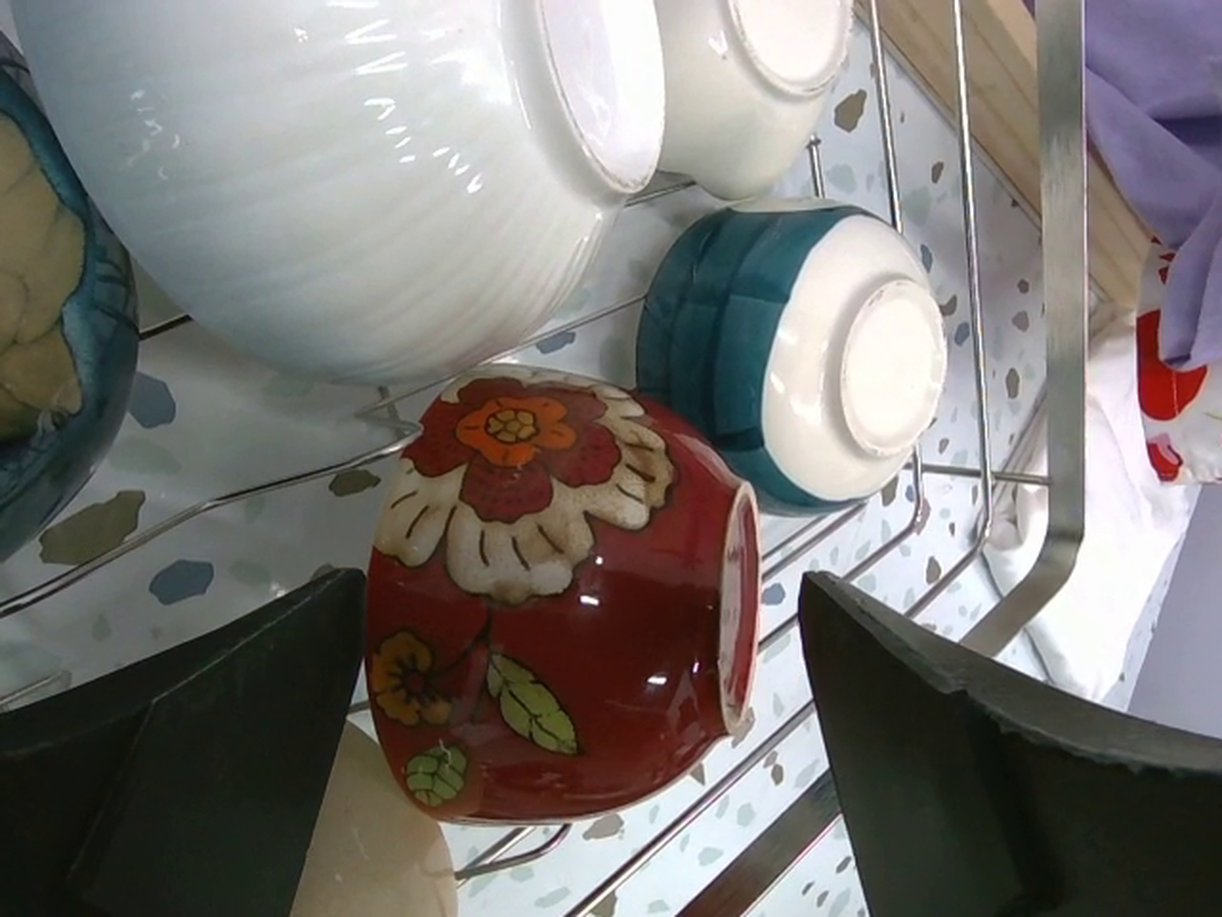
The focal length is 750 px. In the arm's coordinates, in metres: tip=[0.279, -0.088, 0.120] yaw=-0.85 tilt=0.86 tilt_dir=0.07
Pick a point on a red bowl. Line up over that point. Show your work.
Red bowl: at (566, 558)
Where the gripper would land: (582, 587)
Gap right in the picture ≈ -0.006 m
Gap up in the picture ≈ 0.008 m
Picture right, in the arm's axes = (cos(yaw), sin(yaw)) = (cos(-0.85), sin(-0.85)) = (0.660, -0.751)
Picture up, in the arm's axes = (-sin(yaw), cos(yaw)) = (0.751, 0.660)
Move = gap right × picture right + gap up × picture up = -0.006 × (0.660, -0.751) + 0.008 × (0.751, 0.660) = (0.002, 0.010) m
New position = tip + move = (0.279, -0.088) + (0.002, 0.010) = (0.281, -0.078) m
Length of the move = √(0.002² + 0.010²) = 0.010 m
Lined up before moving (within 0.02 m)? 0.010 < 0.02, so yes
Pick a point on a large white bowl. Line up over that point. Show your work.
Large white bowl: at (371, 186)
Where the gripper would land: (582, 587)
Gap right in the picture ≈ -0.039 m
Gap up in the picture ≈ 0.072 m
Picture right, in the arm's axes = (cos(yaw), sin(yaw)) = (cos(-0.85), sin(-0.85)) = (0.660, -0.751)
Picture up, in the arm's axes = (-sin(yaw), cos(yaw)) = (0.751, 0.660)
Move = gap right × picture right + gap up × picture up = -0.039 × (0.660, -0.751) + 0.072 × (0.751, 0.660) = (0.028, 0.077) m
New position = tip + move = (0.279, -0.088) + (0.028, 0.077) = (0.307, -0.011) m
Length of the move = √(0.028² + 0.077²) = 0.082 m
Lined up before moving (within 0.02 m)? 0.082 ≥ 0.02, so no
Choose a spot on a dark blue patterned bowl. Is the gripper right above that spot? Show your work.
Dark blue patterned bowl: at (69, 335)
Where the gripper would land: (582, 587)
Gap right in the picture ≈ -0.078 m
Gap up in the picture ≈ 0.050 m
Picture right, in the arm's axes = (cos(yaw), sin(yaw)) = (cos(-0.85), sin(-0.85)) = (0.660, -0.751)
Picture up, in the arm's axes = (-sin(yaw), cos(yaw)) = (0.751, 0.660)
Move = gap right × picture right + gap up × picture up = -0.078 × (0.660, -0.751) + 0.050 × (0.751, 0.660) = (-0.014, 0.092) m
New position = tip + move = (0.279, -0.088) + (-0.014, 0.092) = (0.265, 0.004) m
Length of the move = √((-0.014)² + 0.092²) = 0.093 m
Lined up (within 0.02 m)? 0.093 ≥ 0.02, so no
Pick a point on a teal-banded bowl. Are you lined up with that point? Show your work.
Teal-banded bowl: at (791, 335)
Where the gripper would land: (582, 587)
Gap right in the picture ≈ 0.094 m
Gap up in the picture ≈ 0.048 m
Picture right, in the arm's axes = (cos(yaw), sin(yaw)) = (cos(-0.85), sin(-0.85)) = (0.660, -0.751)
Picture up, in the arm's axes = (-sin(yaw), cos(yaw)) = (0.751, 0.660)
Move = gap right × picture right + gap up × picture up = 0.094 × (0.660, -0.751) + 0.048 × (0.751, 0.660) = (0.098, -0.039) m
New position = tip + move = (0.279, -0.088) + (0.098, -0.039) = (0.377, -0.127) m
Length of the move = √(0.098² + (-0.039)²) = 0.105 m
Lined up (within 0.02 m)? 0.105 ≥ 0.02, so no
